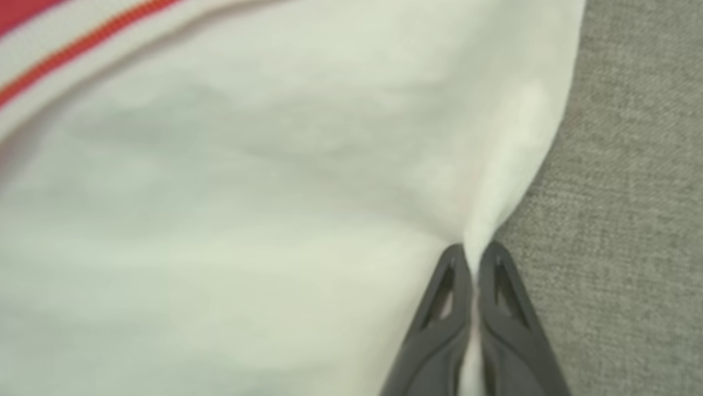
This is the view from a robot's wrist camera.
Question: Estimate how far from the lens point 688,220 is. In millimetres, please. Answer in a sentence.
Answer: Relative to the camera, point 688,220 sits at a depth of 86 millimetres.

Question: Estimate how far from the lens point 665,273 is. In millimetres, please. Answer in a sentence.
Answer: Relative to the camera, point 665,273 sits at a depth of 84 millimetres.

Question: Estimate how far from the lens point 467,278 is. In millimetres, please. Answer in a sentence.
Answer: Relative to the camera, point 467,278 sits at a depth of 83 millimetres.

